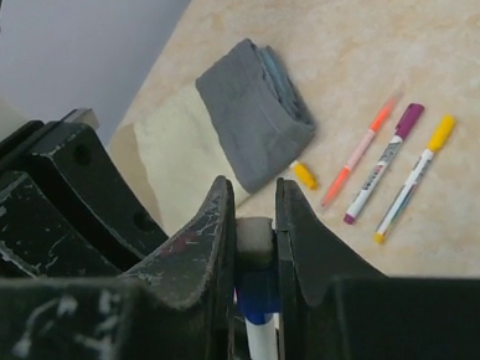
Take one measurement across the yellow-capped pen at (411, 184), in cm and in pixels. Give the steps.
Real size ≈ 13.9 cm
Edges: (377, 242), (452, 116)
Size in pixels = √((452 − 377)² + (242 − 116)²) = 147 px
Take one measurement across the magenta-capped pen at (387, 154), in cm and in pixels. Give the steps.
Real size ≈ 13.9 cm
Edges: (347, 223), (417, 104)
Size in pixels = √((417 − 347)² + (223 − 104)²) = 138 px
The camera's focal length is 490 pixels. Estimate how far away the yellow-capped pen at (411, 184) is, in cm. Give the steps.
Depth = focal length × real size ÷ size in pixels = 490 × 13.9 ÷ 147 = 46.3 cm
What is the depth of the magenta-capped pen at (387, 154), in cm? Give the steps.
Depth = focal length × real size ÷ size in pixels = 490 × 13.9 ÷ 138 = 49.4 cm
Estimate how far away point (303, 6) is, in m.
0.69
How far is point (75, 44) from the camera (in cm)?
78.5
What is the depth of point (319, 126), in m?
0.56
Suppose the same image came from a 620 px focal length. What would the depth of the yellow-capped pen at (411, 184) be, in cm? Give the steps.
Depth = focal length × real size ÷ size in pixels = 620 × 13.9 ÷ 147 = 58.6 cm
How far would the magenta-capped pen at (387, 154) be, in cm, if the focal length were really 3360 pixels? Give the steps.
Depth = focal length × real size ÷ size in pixels = 3360 × 13.9 ÷ 138 = 338.4 cm
